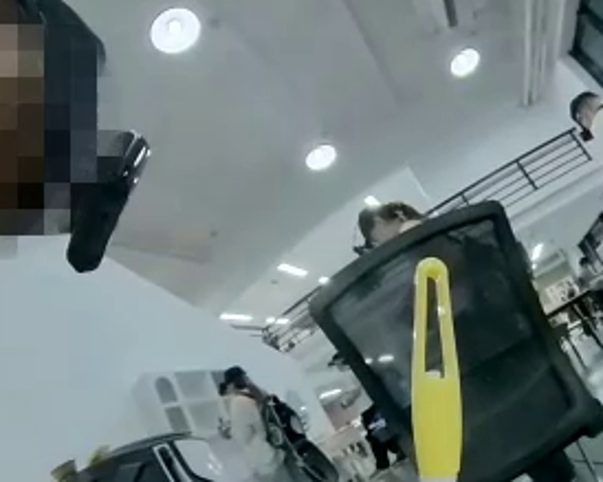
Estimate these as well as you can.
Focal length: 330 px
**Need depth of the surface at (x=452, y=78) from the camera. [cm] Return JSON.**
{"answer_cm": 563.3}

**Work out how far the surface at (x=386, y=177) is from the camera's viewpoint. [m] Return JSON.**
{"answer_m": 6.780}

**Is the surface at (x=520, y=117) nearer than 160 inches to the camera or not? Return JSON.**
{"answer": false}

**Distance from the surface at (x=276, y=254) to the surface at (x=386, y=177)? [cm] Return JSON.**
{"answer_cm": 268.6}

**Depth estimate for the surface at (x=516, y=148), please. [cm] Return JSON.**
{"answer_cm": 550.9}

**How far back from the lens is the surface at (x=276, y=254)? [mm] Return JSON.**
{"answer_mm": 7336}

